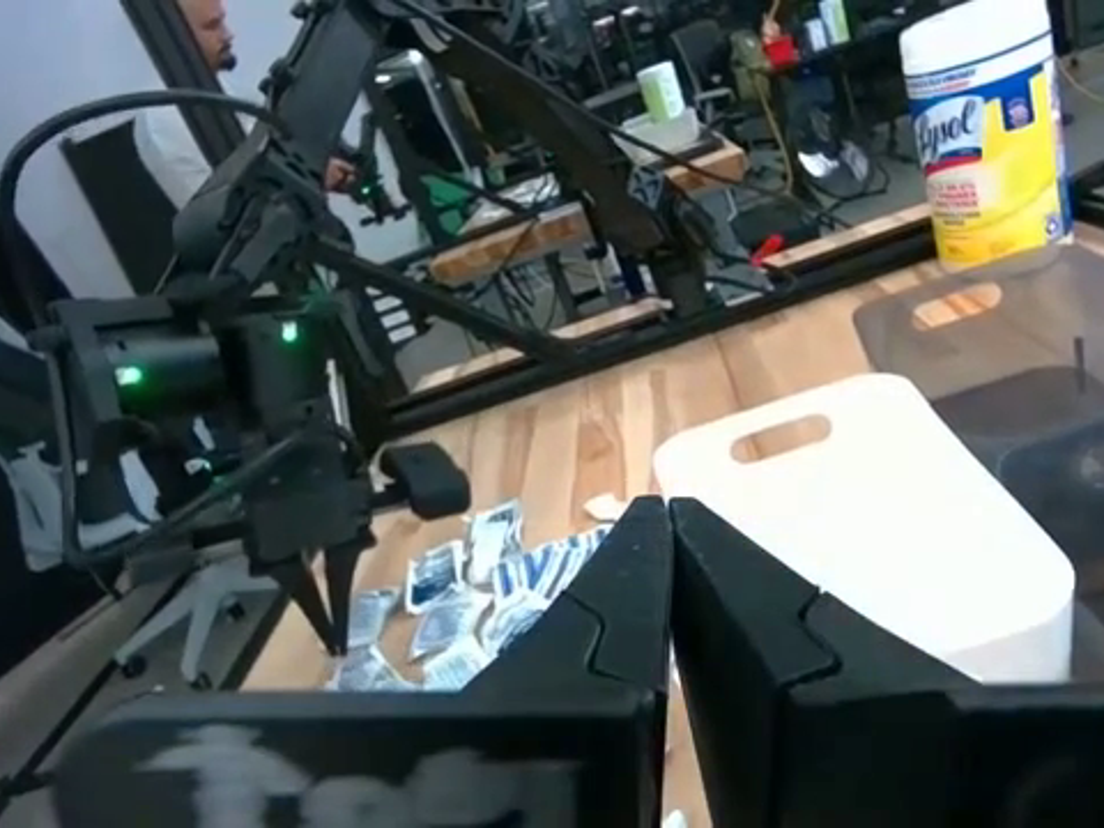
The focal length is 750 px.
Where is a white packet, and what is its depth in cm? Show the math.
Position in the image: (447, 622)
Endpoints: (412, 640), (488, 598)
Apparent size = sqrt((488 - 412)**2 + (640 - 598)**2) = 87 px
True size ~ 5.3 cm
Distance = focal length * true size / apparent size = 750 * 5.3 / 87 = 45.7 cm
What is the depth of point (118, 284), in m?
3.43
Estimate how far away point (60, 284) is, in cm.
312.7
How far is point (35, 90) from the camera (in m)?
2.93
